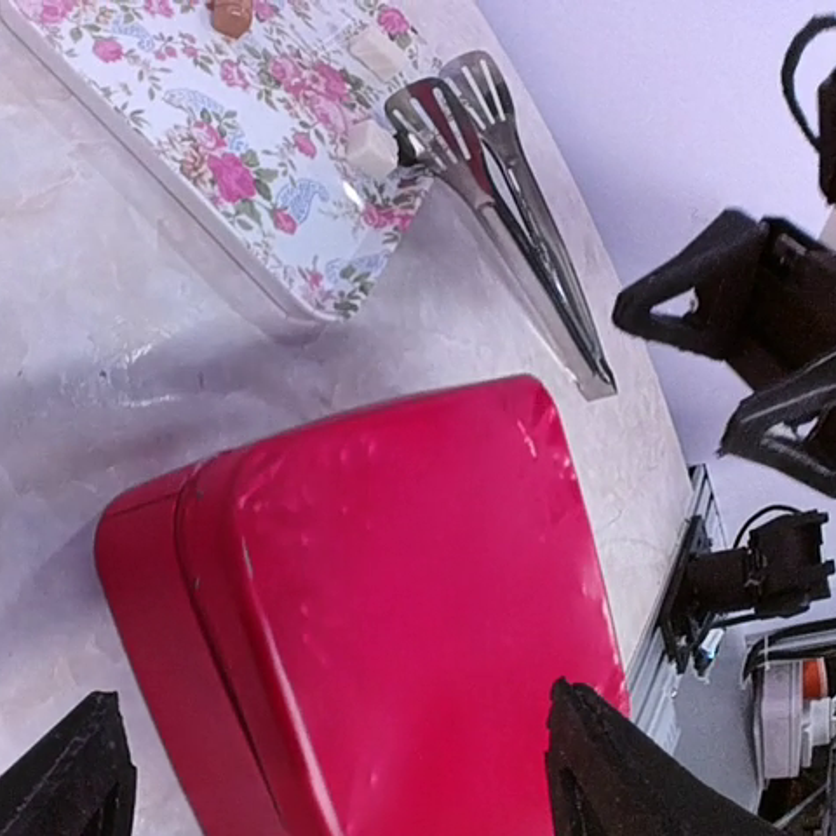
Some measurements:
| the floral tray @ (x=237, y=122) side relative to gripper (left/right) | left |
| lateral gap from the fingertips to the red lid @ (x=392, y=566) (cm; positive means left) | -1.5 |
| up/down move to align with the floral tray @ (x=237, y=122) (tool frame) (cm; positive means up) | 9.5 |
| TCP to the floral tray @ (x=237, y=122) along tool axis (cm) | 22.5 |
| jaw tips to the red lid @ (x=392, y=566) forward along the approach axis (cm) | 6.1 |
